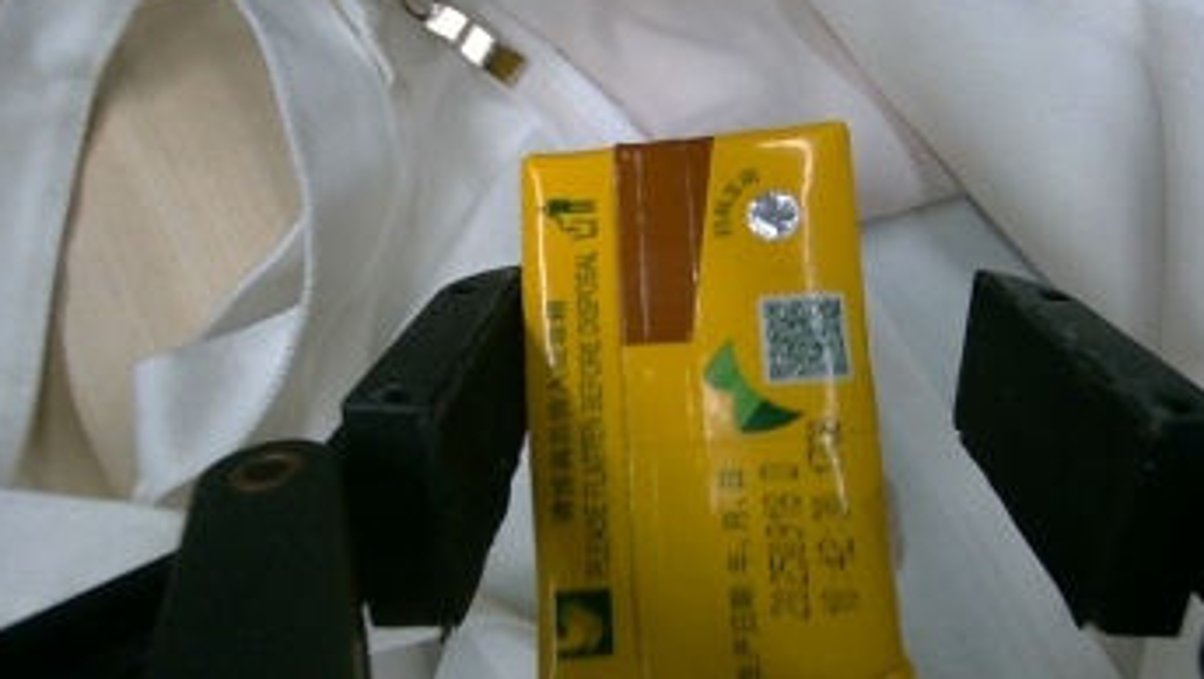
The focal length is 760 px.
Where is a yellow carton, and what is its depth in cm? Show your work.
Pixel: (712, 421)
Edges: (531, 418), (874, 402)
Size in pixels = √((874 − 531)² + (418 − 402)²) = 343 px
True size ≈ 4.1 cm
Distance = focal length × true size / size in pixels = 760 × 4.1 / 343 = 9.1 cm
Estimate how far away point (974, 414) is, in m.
0.099
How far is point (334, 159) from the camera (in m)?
0.139
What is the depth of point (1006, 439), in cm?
9.0
